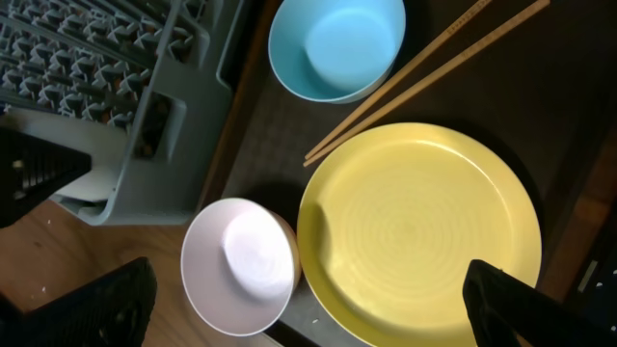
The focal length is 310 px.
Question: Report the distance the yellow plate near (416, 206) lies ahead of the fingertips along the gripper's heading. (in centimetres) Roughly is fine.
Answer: 16 cm

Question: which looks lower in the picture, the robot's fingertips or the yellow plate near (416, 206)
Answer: The robot's fingertips

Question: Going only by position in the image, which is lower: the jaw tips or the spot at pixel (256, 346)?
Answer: The spot at pixel (256, 346)

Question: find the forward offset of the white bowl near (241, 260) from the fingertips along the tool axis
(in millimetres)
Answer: 185 mm

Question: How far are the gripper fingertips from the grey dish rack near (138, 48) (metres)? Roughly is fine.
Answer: 0.41 m

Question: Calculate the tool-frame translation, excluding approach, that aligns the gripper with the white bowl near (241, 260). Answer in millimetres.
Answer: 68 mm left, then 147 mm down

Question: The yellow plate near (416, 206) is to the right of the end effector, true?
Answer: Yes

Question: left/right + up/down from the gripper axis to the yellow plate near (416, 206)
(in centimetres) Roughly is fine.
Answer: 9 cm right, then 7 cm down

